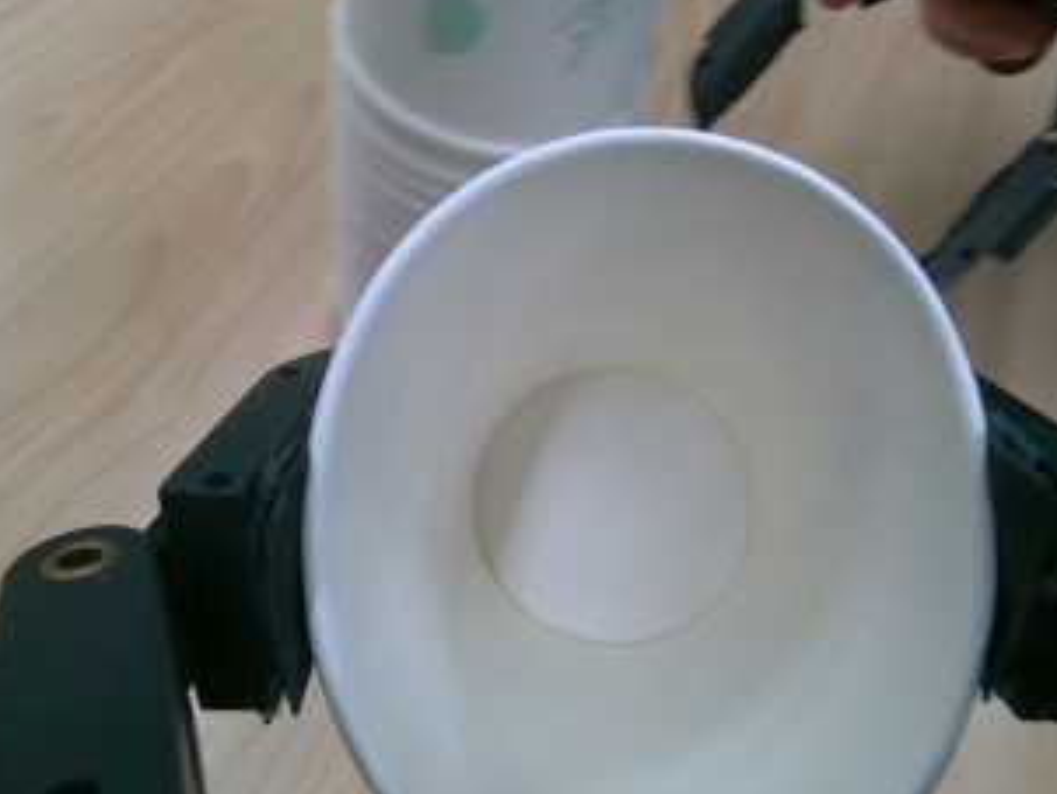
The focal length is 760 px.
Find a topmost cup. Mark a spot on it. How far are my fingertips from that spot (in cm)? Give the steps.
Where the fingertips would meet: pixel (600, 439), depth ≈ 11.4 cm
Topmost cup: pixel (502, 47), depth ≈ 13.9 cm
Ahead = object depth - fingertip depth = 13.9 - 11.4 = 2.5 cm
Right of the fingertips ≈ -1.6 cm
Down from the fingertips ≈ -7.0 cm
Distance = √(ahead² + right² + down²) = √(2.5² + (-1.6)² + (-7.0)²) = 7.6 cm
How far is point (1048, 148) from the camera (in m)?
0.165
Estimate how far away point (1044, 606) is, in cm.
6.3
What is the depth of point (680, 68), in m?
0.353
